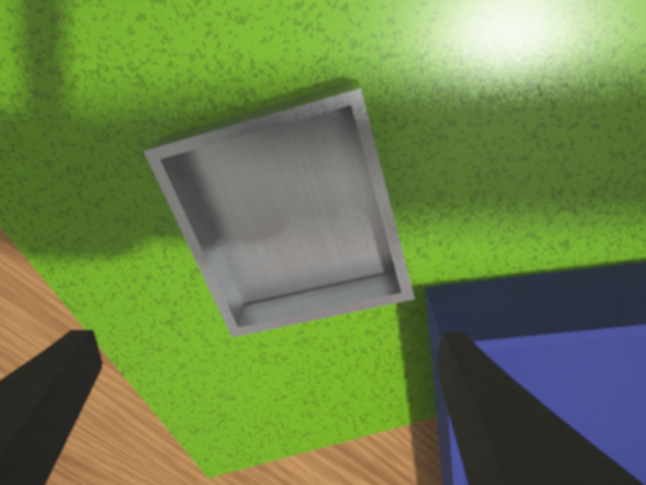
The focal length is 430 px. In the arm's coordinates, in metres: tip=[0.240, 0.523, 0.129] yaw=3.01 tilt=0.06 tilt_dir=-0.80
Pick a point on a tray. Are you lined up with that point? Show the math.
Tray: at (287, 211)
Where the gripper would land: (298, 197)
Gap right in the picture ≈ -0.005 m
Gap up in the picture ≈ -0.007 m
Picture right, in the arm's axes = (cos(yaw), sin(yaw)) = (cos(3.01), sin(3.01)) = (-0.991, 0.131)
Picture up, in the arm's axes = (-sin(yaw), cos(yaw)) = (-0.131, -0.991)
Move = gap right × picture right + gap up × picture up = -0.005 × (-0.991, 0.131) + (-0.007) × (-0.131, -0.991) = (0.006, 0.006) m
New position = tip + move = (0.240, 0.523) + (0.006, 0.006) = (0.246, 0.529) m
Distance to move = √(0.006² + 0.006²) = 0.008 m
Lined up (within 0.02 m)? 0.008 < 0.02, so yes
